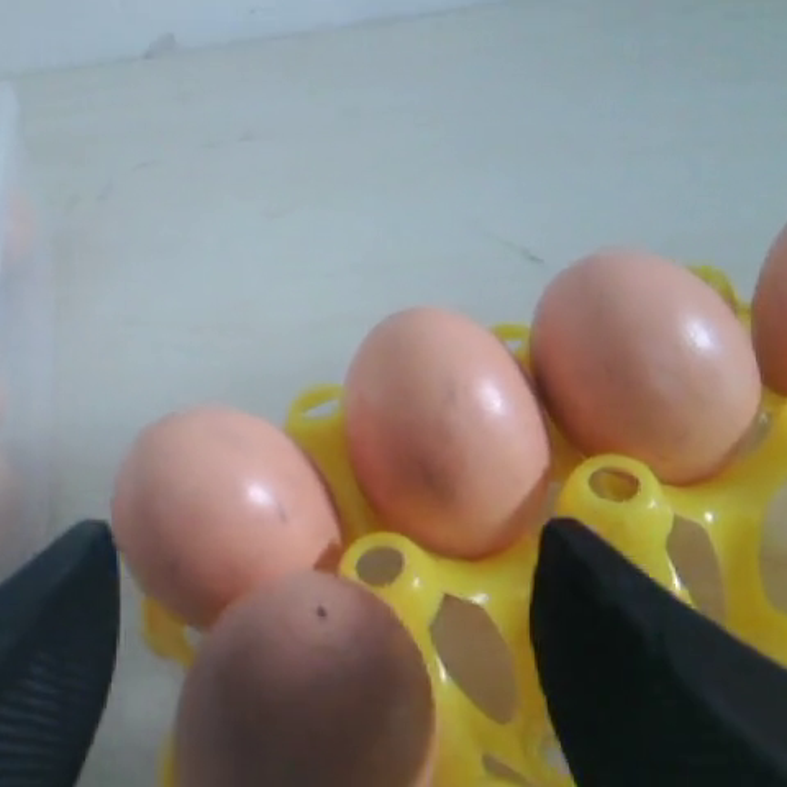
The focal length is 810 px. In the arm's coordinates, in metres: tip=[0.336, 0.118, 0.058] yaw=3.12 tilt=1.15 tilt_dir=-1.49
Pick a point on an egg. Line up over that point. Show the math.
Egg: pixel (304, 691)
Going straight down, the gripper lands at: (396, 754)
Offset right in the image ≈ -0.002 m
Offset up in the image ≈ -0.021 m (measured parallel to the ground, though from here the point appears above the landing spot)
Image right, in the arm's axes = (cos(yaw), sin(yaw)) = (cos(3.12), sin(3.12)) = (-1.000, 0.022)
Image up, in the arm's axes = (-sin(yaw), cos(yaw)) = (-0.022, -1.000)
Move = offset right * image right + offset up * image up = -0.002 * (-1.000, 0.022) + (-0.021) * (-0.022, -1.000) = (0.002, 0.021) m
New position = tip + move = (0.336, 0.118) + (0.002, 0.021) = (0.338, 0.139) m
Distance to move = sqrt(0.002^2 + 0.021^2) = 0.021 m
Lined up before the move (within 0.02 m)? 0.021 >= 0.02, so no
